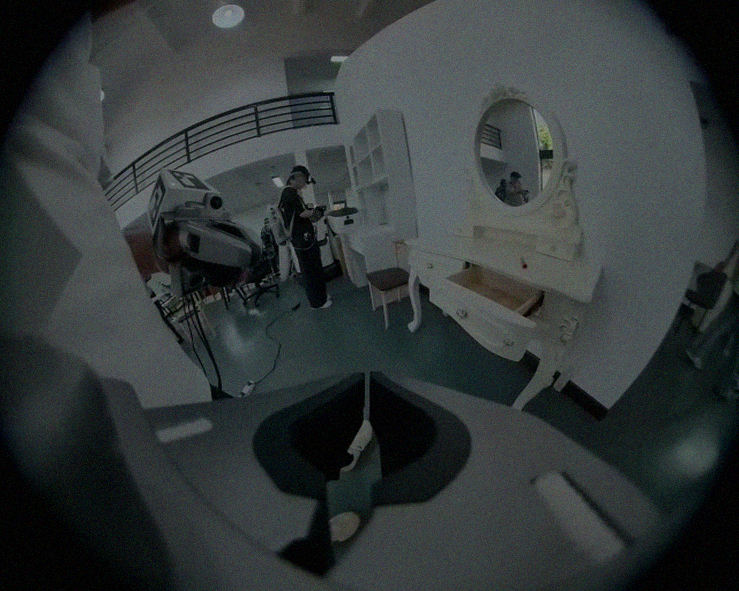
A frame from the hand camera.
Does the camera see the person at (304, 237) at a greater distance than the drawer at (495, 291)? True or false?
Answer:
true
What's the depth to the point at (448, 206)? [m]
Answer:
1.2
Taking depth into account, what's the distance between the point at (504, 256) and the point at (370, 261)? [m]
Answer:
1.2
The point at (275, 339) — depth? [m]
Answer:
1.6
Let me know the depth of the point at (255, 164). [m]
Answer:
2.6
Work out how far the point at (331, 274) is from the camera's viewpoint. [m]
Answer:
2.7
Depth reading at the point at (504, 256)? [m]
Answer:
0.7
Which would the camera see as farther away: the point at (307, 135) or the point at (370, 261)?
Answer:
point at (307, 135)
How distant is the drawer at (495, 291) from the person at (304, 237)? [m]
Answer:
1.6
